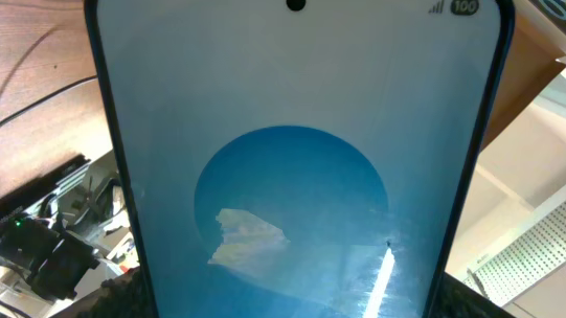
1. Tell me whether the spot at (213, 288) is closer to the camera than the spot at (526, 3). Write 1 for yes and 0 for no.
1
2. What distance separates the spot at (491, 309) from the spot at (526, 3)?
100.0 cm
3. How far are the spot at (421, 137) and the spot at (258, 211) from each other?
3.9 cm
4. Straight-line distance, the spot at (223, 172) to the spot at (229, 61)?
2.4 cm
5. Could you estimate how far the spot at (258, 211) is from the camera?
7.9 cm
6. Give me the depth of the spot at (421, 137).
6.9 cm
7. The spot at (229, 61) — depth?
6.5 cm
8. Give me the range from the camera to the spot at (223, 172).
7.5 cm
